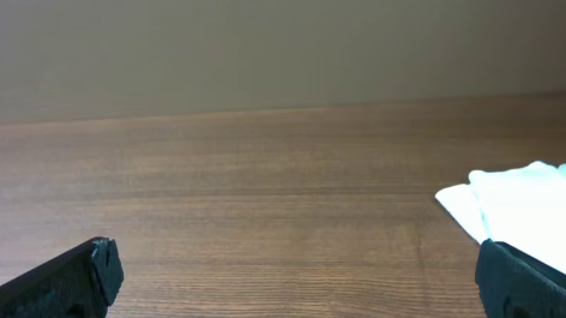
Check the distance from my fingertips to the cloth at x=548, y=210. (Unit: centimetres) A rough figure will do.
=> 36
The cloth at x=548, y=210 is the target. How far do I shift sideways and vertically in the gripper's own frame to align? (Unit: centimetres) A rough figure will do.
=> right: 23 and down: 16
